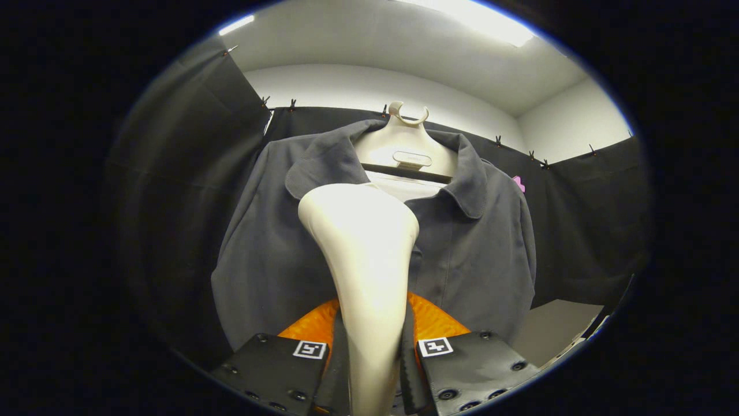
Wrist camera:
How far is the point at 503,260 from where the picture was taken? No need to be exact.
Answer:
Depth: 22 cm.
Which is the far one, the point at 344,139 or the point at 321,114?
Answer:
That would be the point at 321,114.
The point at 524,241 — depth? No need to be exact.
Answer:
It's 23 cm away.
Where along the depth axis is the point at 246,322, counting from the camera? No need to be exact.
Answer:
Its depth is about 14 cm.
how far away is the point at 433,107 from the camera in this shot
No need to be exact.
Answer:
The depth is 172 cm.
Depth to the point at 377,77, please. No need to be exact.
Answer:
173 cm, roughly.
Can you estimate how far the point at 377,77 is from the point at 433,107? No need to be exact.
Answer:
About 84 cm.
